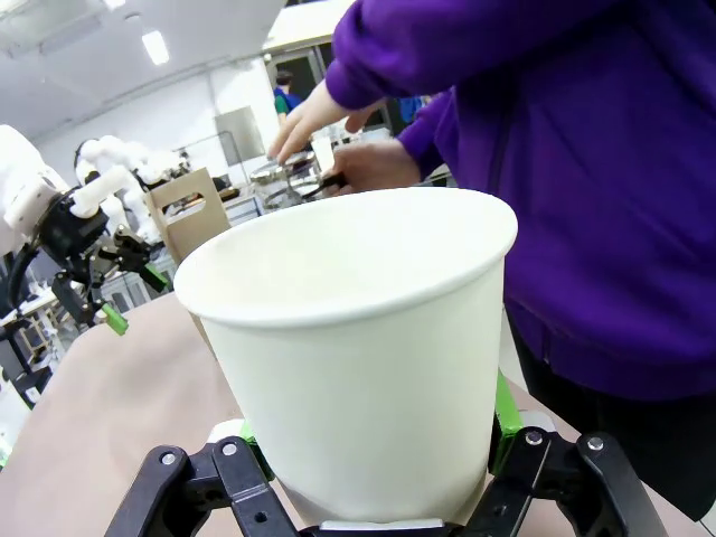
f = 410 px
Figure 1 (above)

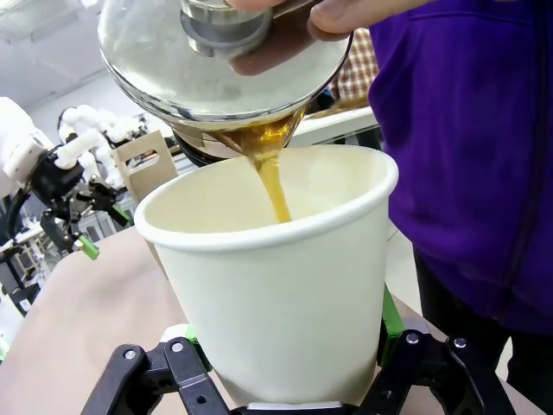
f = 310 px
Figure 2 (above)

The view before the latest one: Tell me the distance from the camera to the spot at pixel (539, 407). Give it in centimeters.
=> 27.1 centimeters
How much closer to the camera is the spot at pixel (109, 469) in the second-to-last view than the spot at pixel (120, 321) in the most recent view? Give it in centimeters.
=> 7.6 centimeters
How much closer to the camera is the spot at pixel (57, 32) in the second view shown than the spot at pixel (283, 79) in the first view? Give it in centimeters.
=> 162.7 centimeters
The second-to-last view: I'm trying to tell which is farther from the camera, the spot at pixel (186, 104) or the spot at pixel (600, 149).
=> the spot at pixel (186, 104)
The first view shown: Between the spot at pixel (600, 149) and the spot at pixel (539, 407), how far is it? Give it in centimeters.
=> 18.6 centimeters
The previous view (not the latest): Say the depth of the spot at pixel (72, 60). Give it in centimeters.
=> 274.2 centimeters
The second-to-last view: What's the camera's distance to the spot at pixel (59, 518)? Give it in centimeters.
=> 26.7 centimeters
